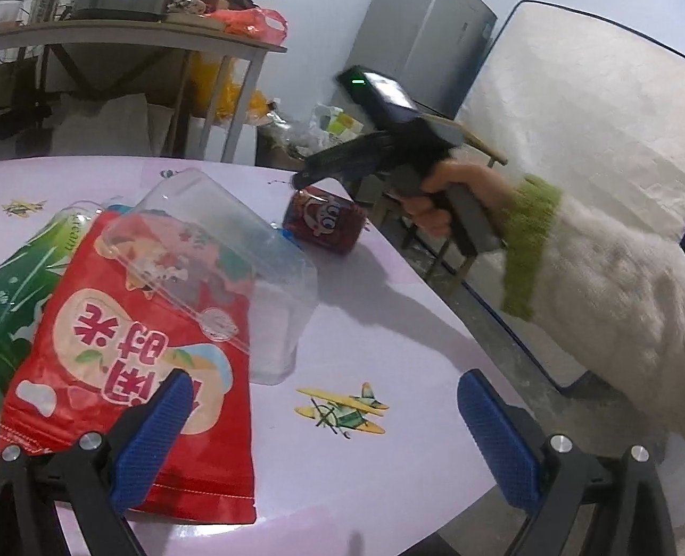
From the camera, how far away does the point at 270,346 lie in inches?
9.31

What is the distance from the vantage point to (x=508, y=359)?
49.41 inches

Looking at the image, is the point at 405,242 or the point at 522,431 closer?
the point at 522,431

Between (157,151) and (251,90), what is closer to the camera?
(251,90)

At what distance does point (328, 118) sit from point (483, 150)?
1.179 meters

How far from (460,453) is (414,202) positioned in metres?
0.218

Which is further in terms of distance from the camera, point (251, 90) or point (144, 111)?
point (144, 111)

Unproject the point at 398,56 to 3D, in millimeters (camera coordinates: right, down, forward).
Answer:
(337, -1260, 1531)

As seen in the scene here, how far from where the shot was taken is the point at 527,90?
1359 mm

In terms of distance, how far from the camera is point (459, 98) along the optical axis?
67.78 inches

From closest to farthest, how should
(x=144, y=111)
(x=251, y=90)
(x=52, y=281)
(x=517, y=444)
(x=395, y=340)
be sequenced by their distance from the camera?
(x=517, y=444), (x=52, y=281), (x=395, y=340), (x=251, y=90), (x=144, y=111)

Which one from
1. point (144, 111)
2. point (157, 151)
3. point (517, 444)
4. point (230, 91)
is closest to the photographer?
point (517, 444)

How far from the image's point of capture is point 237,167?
1.707 ft

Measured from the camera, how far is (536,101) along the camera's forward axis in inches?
52.27

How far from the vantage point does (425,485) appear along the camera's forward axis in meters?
0.187

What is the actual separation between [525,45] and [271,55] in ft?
5.147

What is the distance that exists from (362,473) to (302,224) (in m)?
0.275

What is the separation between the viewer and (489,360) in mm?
345

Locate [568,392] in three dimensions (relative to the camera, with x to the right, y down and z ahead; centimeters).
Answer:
(106.3, 51.7, 118.9)

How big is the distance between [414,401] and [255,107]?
1.795 m

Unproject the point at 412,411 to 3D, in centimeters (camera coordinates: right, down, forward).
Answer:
(5.7, 10.5, 24.1)

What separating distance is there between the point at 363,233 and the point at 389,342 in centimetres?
22.3

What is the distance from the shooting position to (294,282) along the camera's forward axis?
0.217m
